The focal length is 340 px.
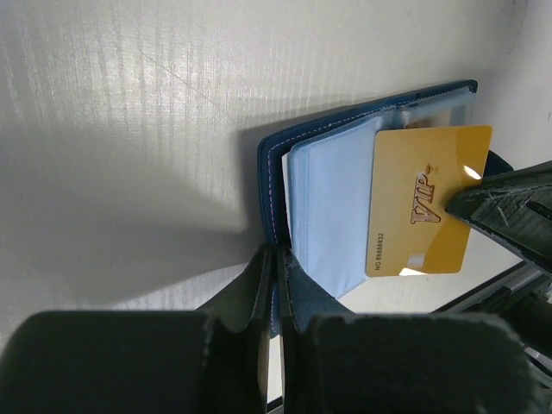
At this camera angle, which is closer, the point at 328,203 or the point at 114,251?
the point at 114,251

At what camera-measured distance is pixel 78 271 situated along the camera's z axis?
0.348ft

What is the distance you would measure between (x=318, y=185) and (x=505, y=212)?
9.8cm

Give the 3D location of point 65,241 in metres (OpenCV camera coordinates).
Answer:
(-0.064, 0.009, 0.101)

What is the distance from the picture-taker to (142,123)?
10.2 cm

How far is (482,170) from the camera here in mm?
166

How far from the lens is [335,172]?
0.147 meters

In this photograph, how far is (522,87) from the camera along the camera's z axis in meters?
0.241

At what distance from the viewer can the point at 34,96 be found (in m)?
0.084

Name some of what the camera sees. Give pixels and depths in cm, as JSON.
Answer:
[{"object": "gold card", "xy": [423, 198], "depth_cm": 17.1}]

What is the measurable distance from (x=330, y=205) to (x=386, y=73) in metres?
0.067

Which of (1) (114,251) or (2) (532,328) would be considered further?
(2) (532,328)

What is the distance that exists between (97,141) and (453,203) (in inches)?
6.23

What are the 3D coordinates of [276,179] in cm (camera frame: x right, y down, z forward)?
(-0.1, -1.3, 13.1)

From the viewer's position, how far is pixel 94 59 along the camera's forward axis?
89mm

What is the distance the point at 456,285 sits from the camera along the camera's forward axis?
30.7 centimetres

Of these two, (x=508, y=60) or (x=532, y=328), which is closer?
(x=508, y=60)
